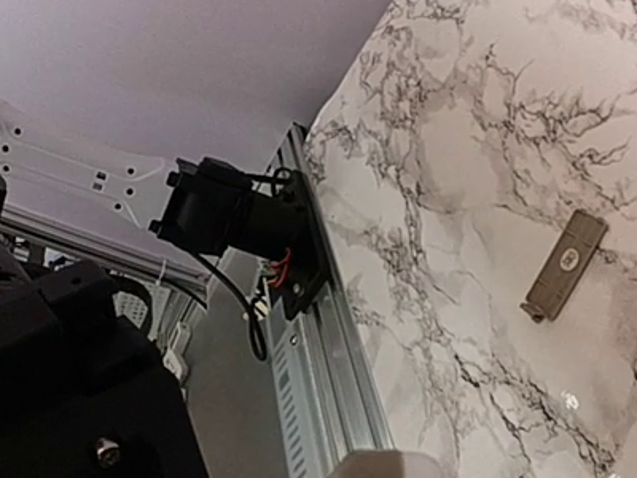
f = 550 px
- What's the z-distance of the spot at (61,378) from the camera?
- roughly 11.5cm
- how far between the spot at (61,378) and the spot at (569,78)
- roughly 30.3cm
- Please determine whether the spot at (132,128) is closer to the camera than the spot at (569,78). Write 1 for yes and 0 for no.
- 0
